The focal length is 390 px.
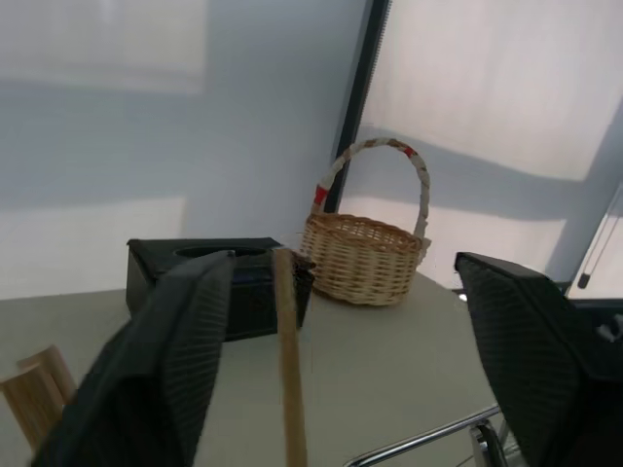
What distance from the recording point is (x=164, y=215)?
2.314 ft

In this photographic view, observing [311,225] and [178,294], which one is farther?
[311,225]

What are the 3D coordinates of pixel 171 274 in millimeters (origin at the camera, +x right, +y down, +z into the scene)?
(-29, 8, 80)

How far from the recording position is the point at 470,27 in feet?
2.86

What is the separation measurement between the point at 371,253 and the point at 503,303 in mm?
485

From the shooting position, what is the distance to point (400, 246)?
597mm

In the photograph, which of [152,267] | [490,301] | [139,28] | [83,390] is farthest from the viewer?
[139,28]

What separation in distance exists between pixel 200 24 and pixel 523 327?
2.279ft

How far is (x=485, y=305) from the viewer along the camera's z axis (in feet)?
0.29

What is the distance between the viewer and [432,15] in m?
0.82

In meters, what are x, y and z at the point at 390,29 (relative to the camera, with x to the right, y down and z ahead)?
(0.164, -0.431, 0.791)

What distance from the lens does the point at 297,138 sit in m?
0.80

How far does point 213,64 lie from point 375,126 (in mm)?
380

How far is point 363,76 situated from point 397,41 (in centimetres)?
11.5

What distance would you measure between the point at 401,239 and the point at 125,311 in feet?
1.49

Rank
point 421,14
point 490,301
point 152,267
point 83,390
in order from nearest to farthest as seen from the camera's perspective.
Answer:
point 83,390, point 490,301, point 152,267, point 421,14

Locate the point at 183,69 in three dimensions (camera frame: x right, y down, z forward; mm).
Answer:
(-212, -278, 633)

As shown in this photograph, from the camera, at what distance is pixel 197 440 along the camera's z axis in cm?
7.5

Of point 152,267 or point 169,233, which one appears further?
point 169,233

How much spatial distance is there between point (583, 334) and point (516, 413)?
0.075ft

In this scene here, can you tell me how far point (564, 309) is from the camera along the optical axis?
6.8 centimetres

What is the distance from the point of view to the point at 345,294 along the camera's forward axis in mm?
571
